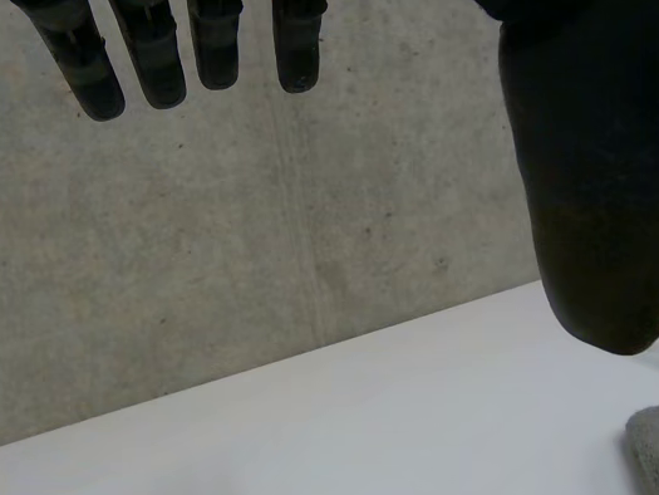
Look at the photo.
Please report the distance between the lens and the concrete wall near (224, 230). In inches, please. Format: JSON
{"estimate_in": 25.9}
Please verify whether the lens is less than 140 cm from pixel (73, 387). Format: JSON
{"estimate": true}
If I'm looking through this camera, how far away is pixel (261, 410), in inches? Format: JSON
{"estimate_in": 23.0}
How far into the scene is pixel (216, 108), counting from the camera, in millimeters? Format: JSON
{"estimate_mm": 635}
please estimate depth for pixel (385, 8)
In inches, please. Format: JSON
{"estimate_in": 27.4}
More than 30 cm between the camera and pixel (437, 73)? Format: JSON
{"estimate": true}
